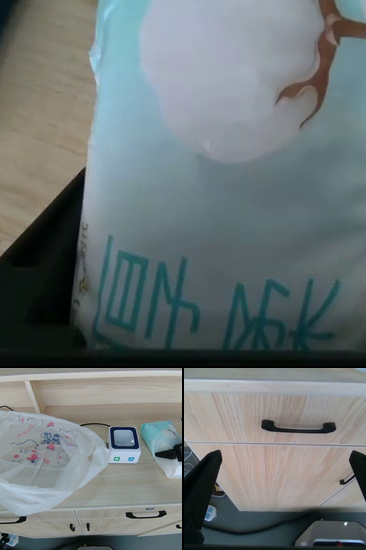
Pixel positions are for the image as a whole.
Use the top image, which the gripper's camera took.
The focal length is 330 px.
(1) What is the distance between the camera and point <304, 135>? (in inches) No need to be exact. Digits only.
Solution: 3
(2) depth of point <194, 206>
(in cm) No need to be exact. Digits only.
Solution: 7
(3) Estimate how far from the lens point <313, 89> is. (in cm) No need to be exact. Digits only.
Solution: 7
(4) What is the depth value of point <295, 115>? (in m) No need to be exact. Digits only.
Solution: 0.07
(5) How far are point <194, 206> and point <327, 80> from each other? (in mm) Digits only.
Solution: 39
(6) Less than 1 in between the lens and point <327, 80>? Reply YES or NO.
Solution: NO
